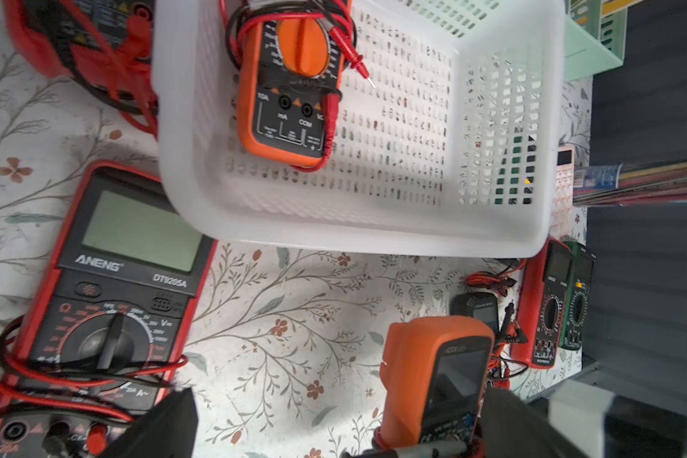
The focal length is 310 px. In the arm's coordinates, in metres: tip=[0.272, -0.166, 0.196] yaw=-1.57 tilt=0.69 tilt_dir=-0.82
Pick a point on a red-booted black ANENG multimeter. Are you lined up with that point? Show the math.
Red-booted black ANENG multimeter: pixel (130, 259)
Going straight down, the gripper lands at: (220, 294)
Gap right in the picture: about -0.060 m
Gap up in the picture: about 0.033 m
Picture right, in the arm's axes = (cos(yaw), sin(yaw)) = (cos(-1.57), sin(-1.57)) = (0.001, -1.000)
Picture up, in the arm's axes = (-sin(yaw), cos(yaw)) = (1.000, 0.001)
Move = gap right * picture right + gap up * picture up = -0.060 * (0.001, -1.000) + 0.033 * (1.000, 0.001) = (0.033, 0.060) m
New position = tip + move = (0.272, -0.166) + (0.033, 0.060) = (0.305, -0.106) m
Distance to move = sqrt(0.033^2 + 0.060^2) = 0.068 m
Lined up (within 0.02 m)? 0.068 >= 0.02, so no
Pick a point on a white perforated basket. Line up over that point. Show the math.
White perforated basket: pixel (436, 178)
Going straight down, the gripper lands at: (220, 294)
Gap right in the picture: about 0.247 m
Gap up in the picture: about 0.105 m
Picture right, in the arm's axes = (cos(yaw), sin(yaw)) = (cos(-1.57), sin(-1.57)) = (0.001, -1.000)
Picture up, in the arm's axes = (-sin(yaw), cos(yaw)) = (1.000, 0.001)
Move = gap right * picture right + gap up * picture up = 0.247 * (0.001, -1.000) + 0.105 * (1.000, 0.001) = (0.105, -0.247) m
New position = tip + move = (0.272, -0.166) + (0.105, -0.247) = (0.377, -0.413) m
Distance to move = sqrt(0.105^2 + (-0.247)^2) = 0.268 m
Lined up before moving (within 0.02 m)? 0.268 >= 0.02, so no
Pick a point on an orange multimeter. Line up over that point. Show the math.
Orange multimeter: pixel (436, 350)
Going straight down, the gripper lands at: (220, 294)
Gap right in the picture: about 0.104 m
Gap up in the picture: about -0.021 m
Picture right, in the arm's axes = (cos(yaw), sin(yaw)) = (cos(-1.57), sin(-1.57)) = (0.001, -1.000)
Picture up, in the arm's axes = (-sin(yaw), cos(yaw)) = (1.000, 0.001)
Move = gap right * picture right + gap up * picture up = 0.104 * (0.001, -1.000) + (-0.021) * (1.000, 0.001) = (-0.021, -0.104) m
New position = tip + move = (0.272, -0.166) + (-0.021, -0.104) = (0.251, -0.270) m
Distance to move = sqrt((-0.021)^2 + (-0.104)^2) = 0.106 m
Lined up before moving (within 0.02 m)? 0.106 >= 0.02, so no
